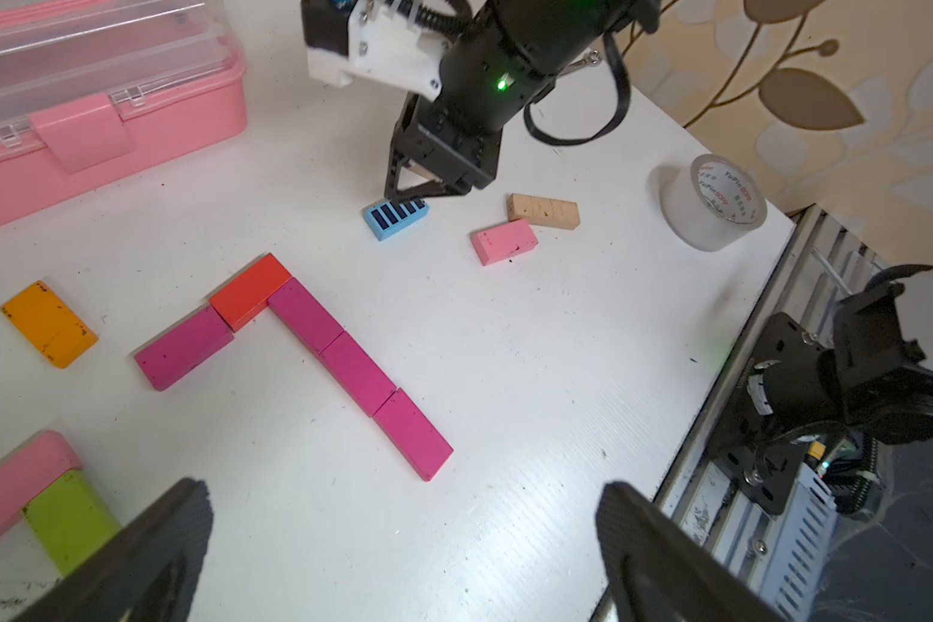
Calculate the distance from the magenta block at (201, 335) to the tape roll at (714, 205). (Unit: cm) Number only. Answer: 53.7
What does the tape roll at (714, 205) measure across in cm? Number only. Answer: 10.6
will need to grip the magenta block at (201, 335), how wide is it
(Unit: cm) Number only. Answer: 3.2
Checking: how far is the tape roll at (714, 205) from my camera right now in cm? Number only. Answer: 45.5
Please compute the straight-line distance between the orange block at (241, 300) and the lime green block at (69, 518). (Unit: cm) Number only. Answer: 15.6
